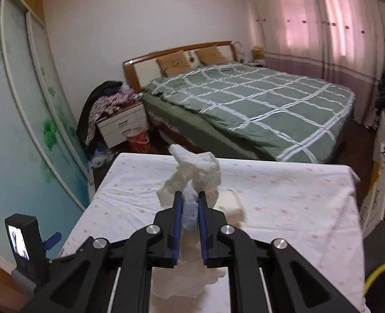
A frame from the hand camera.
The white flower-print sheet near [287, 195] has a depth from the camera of 29.2 cm.
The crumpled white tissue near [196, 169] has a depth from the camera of 11.9 cm.
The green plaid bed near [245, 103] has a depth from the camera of 115.0 cm.
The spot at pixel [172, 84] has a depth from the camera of 180.6 cm.
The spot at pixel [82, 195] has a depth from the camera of 118.1 cm.
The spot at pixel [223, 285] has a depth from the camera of 19.6 cm.
